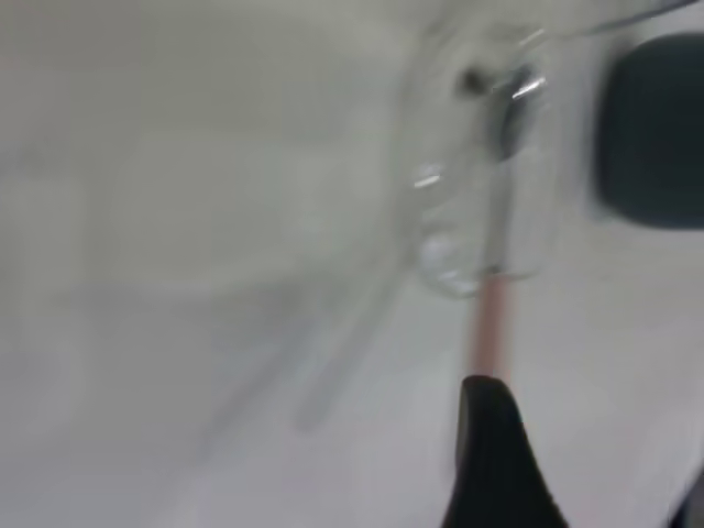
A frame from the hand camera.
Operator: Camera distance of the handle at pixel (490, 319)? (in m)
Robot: 0.280
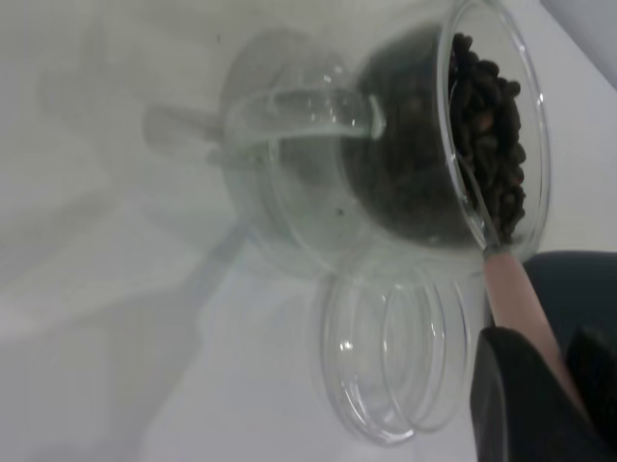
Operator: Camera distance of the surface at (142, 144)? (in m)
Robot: 0.179
